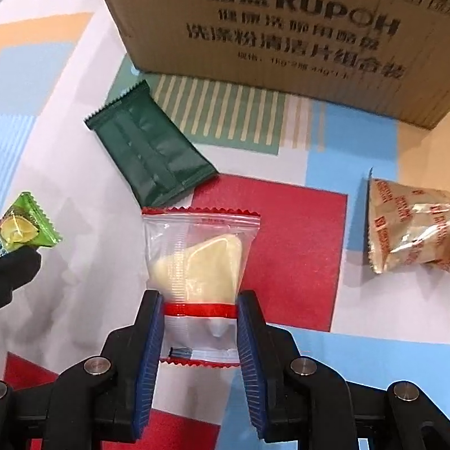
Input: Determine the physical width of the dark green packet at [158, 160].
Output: Around 4.7cm
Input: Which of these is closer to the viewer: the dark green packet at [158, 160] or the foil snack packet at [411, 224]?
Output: The foil snack packet
